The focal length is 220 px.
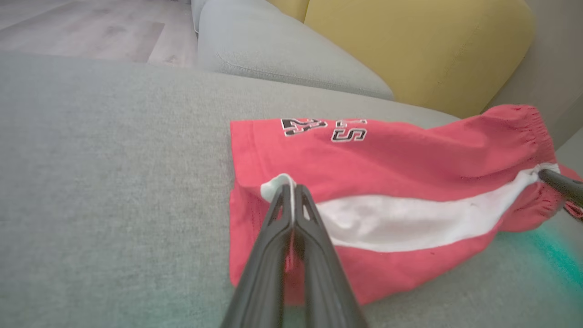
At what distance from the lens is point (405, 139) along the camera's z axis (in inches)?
6.56

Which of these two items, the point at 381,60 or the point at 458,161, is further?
the point at 381,60

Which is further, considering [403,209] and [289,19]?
[289,19]

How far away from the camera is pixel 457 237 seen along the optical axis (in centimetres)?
14.3

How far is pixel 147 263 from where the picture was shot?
4.06 inches

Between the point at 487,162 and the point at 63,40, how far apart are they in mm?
1770

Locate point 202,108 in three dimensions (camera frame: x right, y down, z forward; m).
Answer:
(-0.084, -0.062, 0.210)

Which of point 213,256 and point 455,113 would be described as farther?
point 455,113

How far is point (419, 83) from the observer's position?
67.3 centimetres

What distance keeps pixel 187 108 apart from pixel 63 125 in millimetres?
89

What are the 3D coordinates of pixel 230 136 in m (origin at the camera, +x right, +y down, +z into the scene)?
(-0.051, -0.032, 0.187)

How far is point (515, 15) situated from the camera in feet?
1.74

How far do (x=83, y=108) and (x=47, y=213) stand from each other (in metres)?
0.10

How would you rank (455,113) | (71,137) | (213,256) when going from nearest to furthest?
1. (213,256)
2. (71,137)
3. (455,113)

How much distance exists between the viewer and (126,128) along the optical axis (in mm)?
162

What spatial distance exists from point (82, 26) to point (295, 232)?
2.00 meters

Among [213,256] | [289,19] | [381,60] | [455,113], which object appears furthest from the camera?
[289,19]

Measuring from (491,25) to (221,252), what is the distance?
81.3 cm

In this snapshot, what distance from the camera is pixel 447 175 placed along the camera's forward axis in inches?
7.29

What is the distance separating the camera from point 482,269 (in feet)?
0.53

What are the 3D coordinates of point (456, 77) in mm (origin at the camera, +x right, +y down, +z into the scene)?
(472, -277, 620)

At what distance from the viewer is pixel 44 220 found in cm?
10.2

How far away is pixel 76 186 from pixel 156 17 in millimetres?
2416
